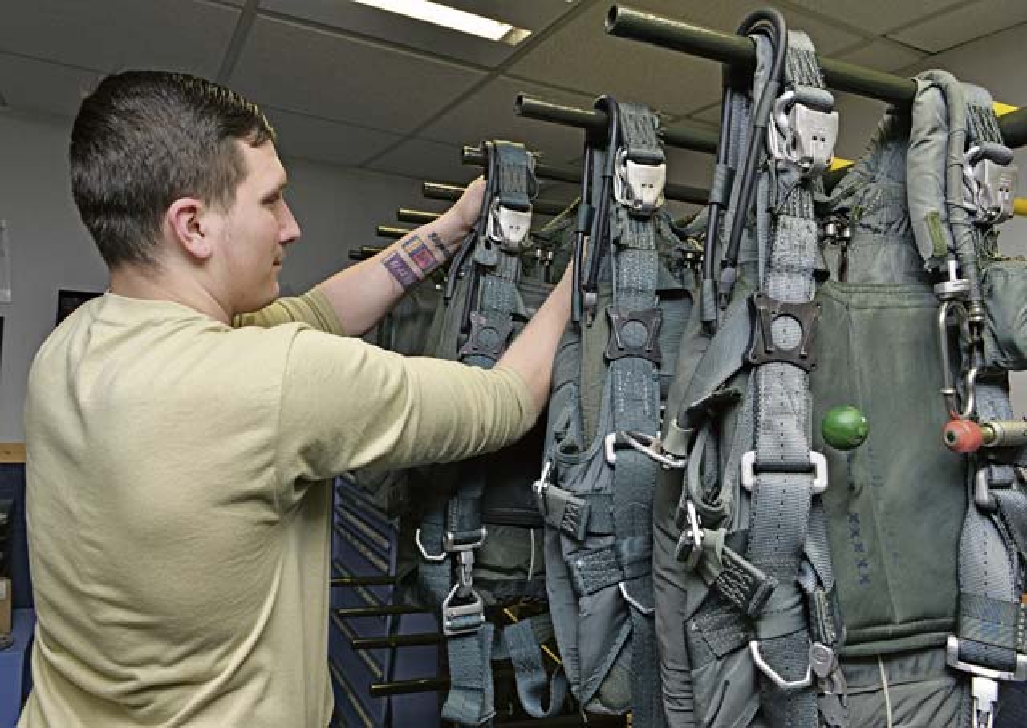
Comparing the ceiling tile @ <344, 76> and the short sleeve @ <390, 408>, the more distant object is the ceiling tile.
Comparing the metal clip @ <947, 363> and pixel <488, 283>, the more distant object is pixel <488, 283>.
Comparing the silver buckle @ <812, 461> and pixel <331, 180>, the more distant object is pixel <331, 180>.
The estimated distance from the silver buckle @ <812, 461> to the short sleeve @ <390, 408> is 44.8cm.
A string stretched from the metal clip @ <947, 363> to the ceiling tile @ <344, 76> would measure 208.4cm.
